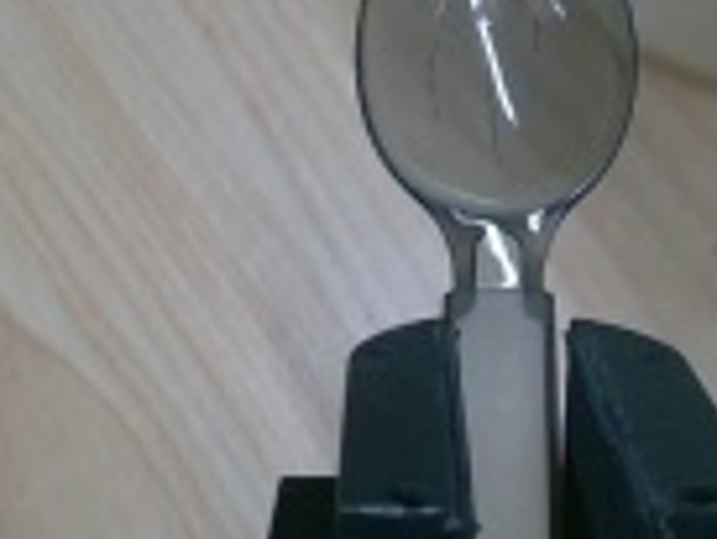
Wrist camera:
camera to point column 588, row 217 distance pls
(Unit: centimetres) 18.5cm
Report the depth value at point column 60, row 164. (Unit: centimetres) 20.1cm
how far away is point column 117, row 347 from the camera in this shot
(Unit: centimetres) 17.8cm
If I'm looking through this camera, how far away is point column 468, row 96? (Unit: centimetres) 11.7cm
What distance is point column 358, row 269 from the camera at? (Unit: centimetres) 18.3cm
